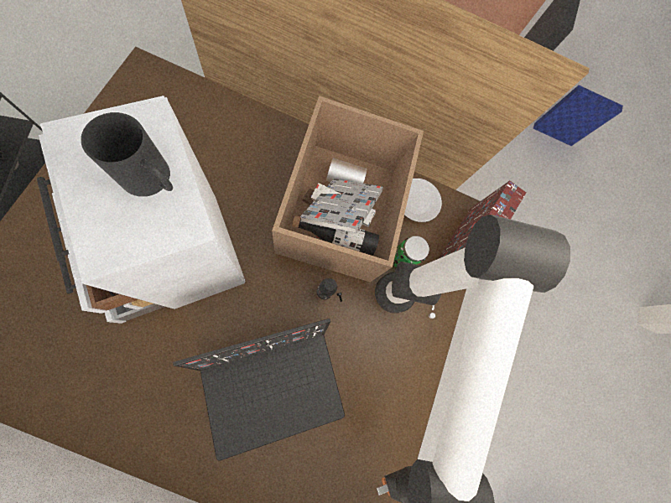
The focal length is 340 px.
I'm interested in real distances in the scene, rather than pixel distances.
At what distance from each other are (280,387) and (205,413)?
199mm

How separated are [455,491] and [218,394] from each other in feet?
2.018

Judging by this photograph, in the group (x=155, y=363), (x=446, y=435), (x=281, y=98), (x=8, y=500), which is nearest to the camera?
(x=446, y=435)

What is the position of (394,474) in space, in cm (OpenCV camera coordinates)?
(11.9, 44.8, 67.7)

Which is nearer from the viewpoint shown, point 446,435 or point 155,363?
point 446,435

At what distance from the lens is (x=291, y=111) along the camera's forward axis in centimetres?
158.7

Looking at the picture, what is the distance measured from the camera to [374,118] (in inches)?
35.88

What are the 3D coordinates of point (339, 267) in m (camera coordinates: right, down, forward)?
(0.011, 0.047, 0.958)

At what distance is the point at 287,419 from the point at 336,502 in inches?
9.51

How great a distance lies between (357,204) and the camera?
0.882 m

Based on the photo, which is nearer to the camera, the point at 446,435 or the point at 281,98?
the point at 446,435

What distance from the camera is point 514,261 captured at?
43.6 centimetres

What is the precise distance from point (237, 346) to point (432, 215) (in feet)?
2.343

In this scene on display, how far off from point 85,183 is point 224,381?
22.76 inches

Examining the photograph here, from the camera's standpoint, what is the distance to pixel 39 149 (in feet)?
4.972

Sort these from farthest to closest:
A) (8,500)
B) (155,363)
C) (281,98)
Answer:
(281,98) → (155,363) → (8,500)

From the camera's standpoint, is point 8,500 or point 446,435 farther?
point 8,500

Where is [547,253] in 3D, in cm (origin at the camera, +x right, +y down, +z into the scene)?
(27.6, 0.3, 43.8)

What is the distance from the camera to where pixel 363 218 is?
836mm

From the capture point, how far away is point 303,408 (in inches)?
35.26

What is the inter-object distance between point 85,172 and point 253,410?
0.665 meters

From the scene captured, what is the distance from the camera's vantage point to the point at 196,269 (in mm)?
662

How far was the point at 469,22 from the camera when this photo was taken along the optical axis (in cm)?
92.4
